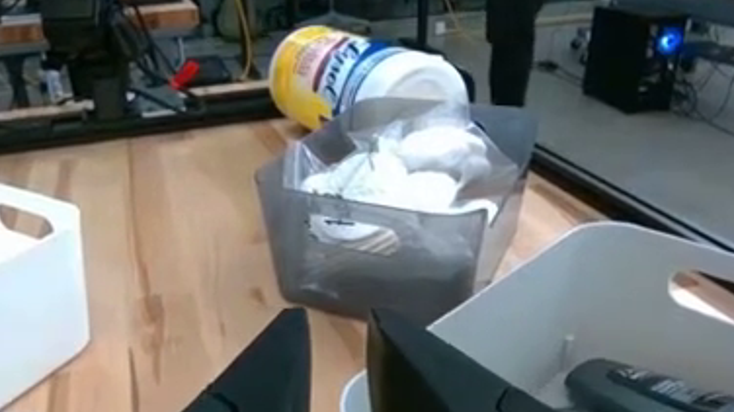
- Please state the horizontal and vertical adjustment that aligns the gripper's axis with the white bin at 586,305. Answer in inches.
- right by 5.4 in, then down by 3.5 in
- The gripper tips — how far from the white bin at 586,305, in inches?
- 9.9 in
